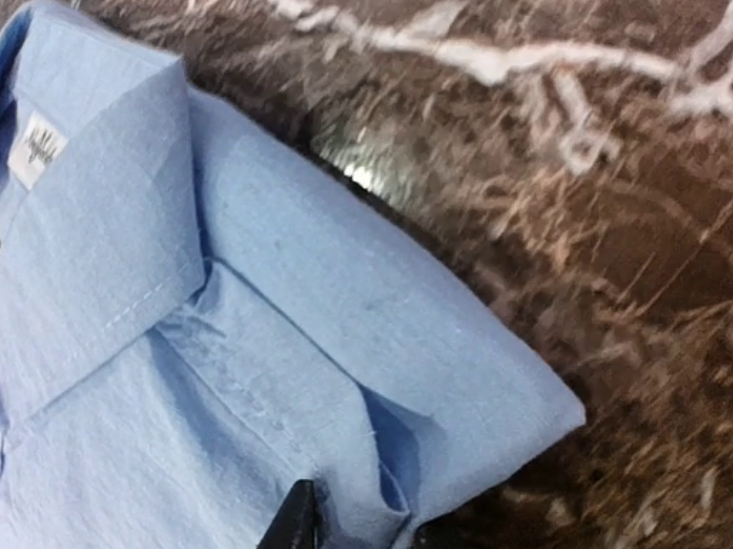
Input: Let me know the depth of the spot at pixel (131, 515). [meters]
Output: around 0.123 m
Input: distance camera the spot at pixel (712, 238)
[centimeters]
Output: around 7.4 cm
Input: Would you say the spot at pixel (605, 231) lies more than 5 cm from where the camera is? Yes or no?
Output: yes
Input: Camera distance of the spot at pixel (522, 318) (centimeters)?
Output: around 9.0 cm
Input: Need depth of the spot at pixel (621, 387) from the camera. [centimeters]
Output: around 8.2 cm
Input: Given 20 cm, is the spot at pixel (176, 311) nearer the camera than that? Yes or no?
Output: yes
